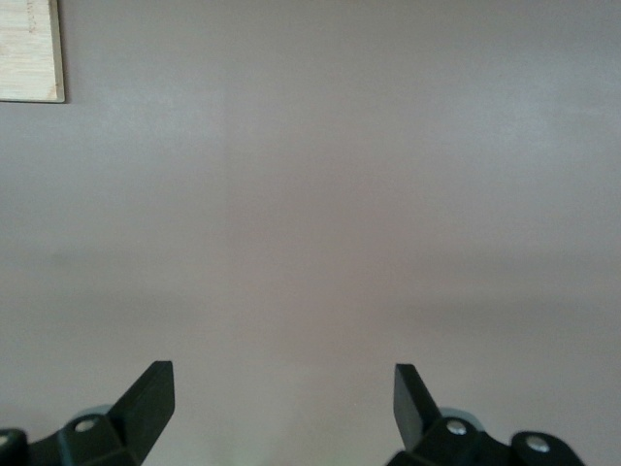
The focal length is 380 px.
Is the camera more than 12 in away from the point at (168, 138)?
Yes
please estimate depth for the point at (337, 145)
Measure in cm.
53.8
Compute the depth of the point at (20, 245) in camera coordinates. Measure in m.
0.582
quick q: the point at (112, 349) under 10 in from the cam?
No
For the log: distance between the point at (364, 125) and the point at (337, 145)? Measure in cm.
4.7
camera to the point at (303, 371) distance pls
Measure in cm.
60.2
